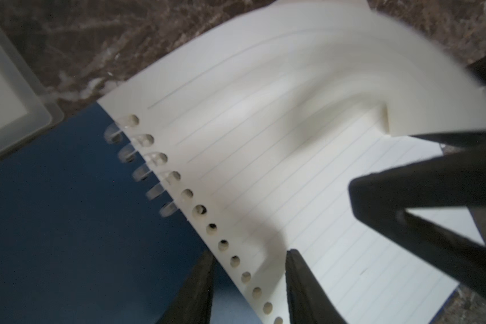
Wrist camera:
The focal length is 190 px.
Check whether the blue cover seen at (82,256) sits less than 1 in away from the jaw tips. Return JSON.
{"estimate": false}
